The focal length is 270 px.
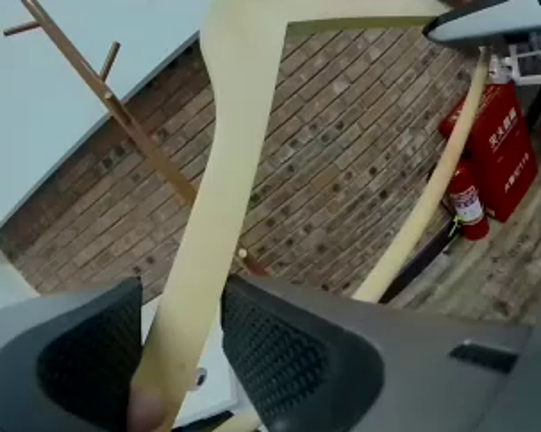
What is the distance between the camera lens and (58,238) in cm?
89.6

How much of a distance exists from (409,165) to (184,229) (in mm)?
950

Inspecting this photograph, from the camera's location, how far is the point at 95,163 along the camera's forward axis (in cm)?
83.2

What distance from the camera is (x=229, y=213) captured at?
10.2cm

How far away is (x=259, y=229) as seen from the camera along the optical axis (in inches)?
41.84

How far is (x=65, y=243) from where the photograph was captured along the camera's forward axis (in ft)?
2.987

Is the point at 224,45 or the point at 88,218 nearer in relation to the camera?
the point at 224,45

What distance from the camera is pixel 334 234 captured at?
1153mm

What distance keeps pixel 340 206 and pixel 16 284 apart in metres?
1.438

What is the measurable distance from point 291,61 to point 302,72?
0.178ft

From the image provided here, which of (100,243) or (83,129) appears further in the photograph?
(100,243)

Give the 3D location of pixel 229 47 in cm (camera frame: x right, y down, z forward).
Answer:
(-1.6, -8.1, 11.4)

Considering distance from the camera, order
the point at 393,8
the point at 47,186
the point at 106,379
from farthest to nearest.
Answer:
the point at 47,186
the point at 393,8
the point at 106,379

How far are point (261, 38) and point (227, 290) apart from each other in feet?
0.389

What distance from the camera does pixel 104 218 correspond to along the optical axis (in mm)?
913

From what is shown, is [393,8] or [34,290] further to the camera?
[34,290]

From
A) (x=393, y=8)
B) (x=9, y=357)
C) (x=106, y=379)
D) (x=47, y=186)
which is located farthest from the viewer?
(x=47, y=186)

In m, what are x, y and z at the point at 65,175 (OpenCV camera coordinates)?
(-0.768, -0.124, 0.817)

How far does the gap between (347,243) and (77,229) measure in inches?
43.42

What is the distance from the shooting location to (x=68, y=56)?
374 millimetres

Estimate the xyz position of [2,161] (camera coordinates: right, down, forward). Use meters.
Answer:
(-0.921, -0.146, 0.624)

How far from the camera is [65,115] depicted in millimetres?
638

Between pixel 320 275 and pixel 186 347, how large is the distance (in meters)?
1.156
